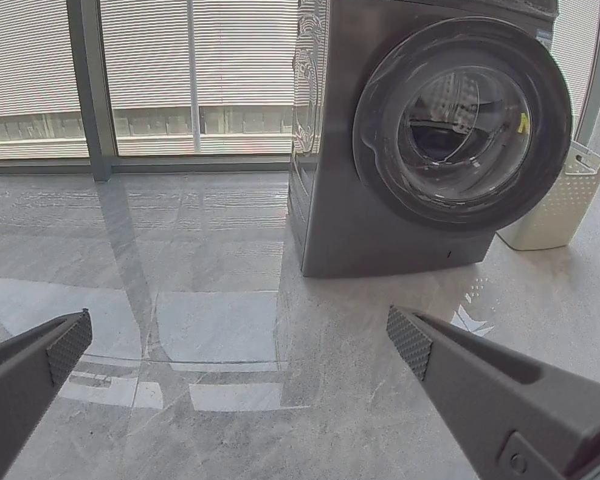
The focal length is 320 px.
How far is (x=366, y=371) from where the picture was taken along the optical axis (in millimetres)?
713

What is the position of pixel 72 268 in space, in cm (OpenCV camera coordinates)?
(-66.5, 11.9, 80.2)

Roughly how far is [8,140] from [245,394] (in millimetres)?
1620

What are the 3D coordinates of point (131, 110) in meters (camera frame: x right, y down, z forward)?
(-0.741, -0.553, 1.178)

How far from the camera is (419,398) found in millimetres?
667

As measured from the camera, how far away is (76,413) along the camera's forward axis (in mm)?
520

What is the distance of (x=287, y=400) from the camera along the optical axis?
64.2cm

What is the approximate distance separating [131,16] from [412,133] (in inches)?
45.23

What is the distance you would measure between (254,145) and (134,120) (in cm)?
57.6

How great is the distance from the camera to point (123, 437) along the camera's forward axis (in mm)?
515

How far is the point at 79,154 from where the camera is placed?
4.063 feet

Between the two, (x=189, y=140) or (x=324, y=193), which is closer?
(x=324, y=193)

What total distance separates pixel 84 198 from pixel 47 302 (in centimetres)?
55.6

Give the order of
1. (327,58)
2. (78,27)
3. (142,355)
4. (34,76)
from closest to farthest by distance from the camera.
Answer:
1. (327,58)
2. (142,355)
3. (78,27)
4. (34,76)

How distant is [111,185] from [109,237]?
0.384 meters

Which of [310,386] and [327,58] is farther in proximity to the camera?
[310,386]

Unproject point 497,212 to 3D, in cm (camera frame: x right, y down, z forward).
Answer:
(55.7, -5.1, 84.4)

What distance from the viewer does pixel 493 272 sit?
3.245 feet

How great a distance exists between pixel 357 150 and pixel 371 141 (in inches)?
1.36

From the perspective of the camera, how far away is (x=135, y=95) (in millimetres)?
1141

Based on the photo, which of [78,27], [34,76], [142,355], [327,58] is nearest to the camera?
[327,58]

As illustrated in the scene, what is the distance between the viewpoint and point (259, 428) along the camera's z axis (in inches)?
23.22
